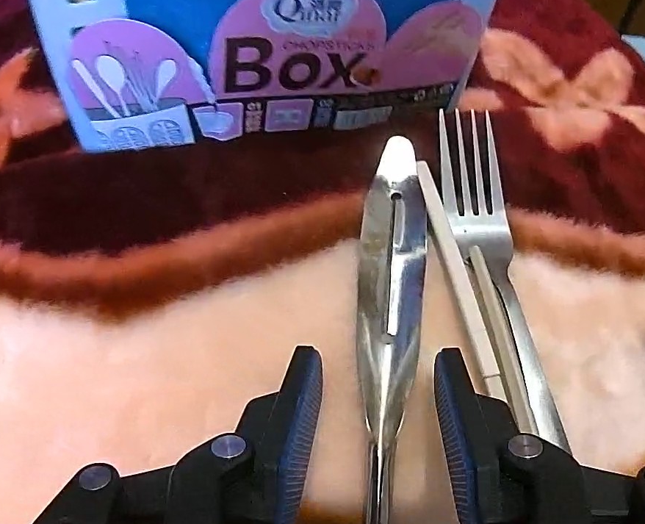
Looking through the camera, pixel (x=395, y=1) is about 13.9cm away.
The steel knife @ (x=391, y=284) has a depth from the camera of 14.5cm.
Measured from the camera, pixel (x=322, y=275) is 14.8cm away.
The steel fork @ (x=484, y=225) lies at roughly 16.0cm from the camera.
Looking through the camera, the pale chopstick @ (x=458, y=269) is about 14.6cm away.
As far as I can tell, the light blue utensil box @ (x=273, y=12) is 13.2cm from the camera.
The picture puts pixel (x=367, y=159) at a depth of 18.0cm.
